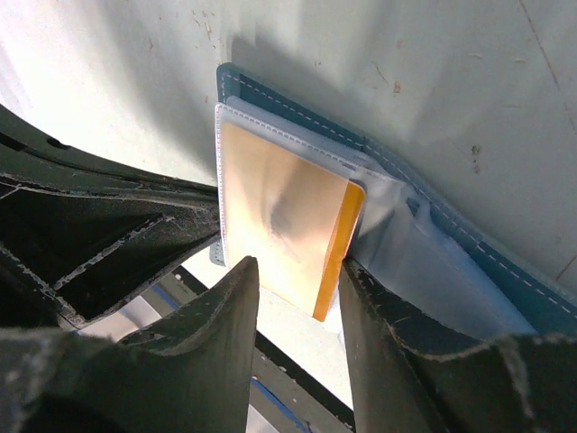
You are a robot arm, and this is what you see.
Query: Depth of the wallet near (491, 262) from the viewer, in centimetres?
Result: 10.2 cm.
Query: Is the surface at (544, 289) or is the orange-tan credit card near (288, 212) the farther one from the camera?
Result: The orange-tan credit card near (288, 212).
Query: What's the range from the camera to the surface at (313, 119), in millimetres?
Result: 122 mm.
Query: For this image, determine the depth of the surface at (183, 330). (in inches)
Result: 3.0 in.
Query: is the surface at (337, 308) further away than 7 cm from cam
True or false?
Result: True.
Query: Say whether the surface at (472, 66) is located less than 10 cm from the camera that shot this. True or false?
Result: True.
